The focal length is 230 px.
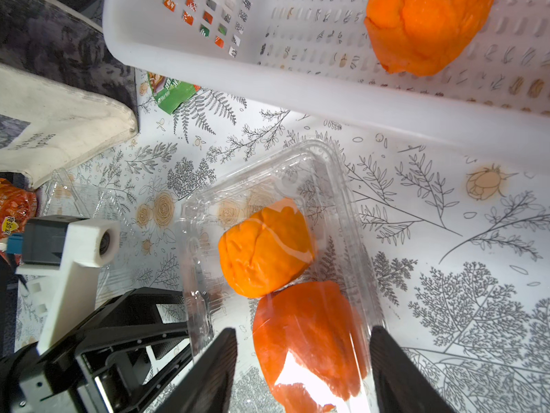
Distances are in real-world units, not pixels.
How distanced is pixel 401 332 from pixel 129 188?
1.186 ft

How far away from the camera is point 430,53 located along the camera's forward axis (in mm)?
114

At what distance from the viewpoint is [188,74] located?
12.6cm

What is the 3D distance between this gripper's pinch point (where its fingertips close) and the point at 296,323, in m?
0.040

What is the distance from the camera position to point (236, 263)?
155mm

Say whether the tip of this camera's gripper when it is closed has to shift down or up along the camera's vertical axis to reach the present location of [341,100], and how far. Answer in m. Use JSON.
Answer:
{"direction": "up", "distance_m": 0.087}

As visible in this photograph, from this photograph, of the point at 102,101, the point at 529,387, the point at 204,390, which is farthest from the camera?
the point at 102,101

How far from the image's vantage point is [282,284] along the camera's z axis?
0.491 feet

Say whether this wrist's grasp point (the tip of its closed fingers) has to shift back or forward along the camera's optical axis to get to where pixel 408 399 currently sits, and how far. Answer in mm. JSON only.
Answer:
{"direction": "back", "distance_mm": 31}

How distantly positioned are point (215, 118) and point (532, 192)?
27.1 cm

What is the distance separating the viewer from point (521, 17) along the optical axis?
0.125 metres

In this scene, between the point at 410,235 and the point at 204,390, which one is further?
the point at 410,235

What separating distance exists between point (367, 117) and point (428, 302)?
0.135m

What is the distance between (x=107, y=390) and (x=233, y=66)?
21.0 centimetres

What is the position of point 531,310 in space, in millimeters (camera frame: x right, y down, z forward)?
(150, 57, 119)

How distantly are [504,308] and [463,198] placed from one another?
66 millimetres

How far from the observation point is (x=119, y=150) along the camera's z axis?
0.362 metres

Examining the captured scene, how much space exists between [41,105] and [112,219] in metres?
0.145

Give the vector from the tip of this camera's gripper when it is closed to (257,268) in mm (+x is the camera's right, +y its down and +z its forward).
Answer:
(-21, -15, 54)

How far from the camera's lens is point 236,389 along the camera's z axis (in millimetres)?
229

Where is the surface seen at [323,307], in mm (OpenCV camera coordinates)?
(30, 57, 136)

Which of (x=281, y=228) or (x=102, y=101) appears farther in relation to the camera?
(x=102, y=101)

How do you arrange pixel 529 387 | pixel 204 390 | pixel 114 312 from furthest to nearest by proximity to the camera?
pixel 114 312, pixel 529 387, pixel 204 390

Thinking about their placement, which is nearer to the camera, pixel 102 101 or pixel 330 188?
pixel 330 188

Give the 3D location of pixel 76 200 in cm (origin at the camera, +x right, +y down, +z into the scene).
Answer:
(-32.4, -0.9, 42.1)

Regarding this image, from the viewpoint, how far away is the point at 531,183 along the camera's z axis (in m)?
0.122

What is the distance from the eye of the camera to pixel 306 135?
20.3 centimetres
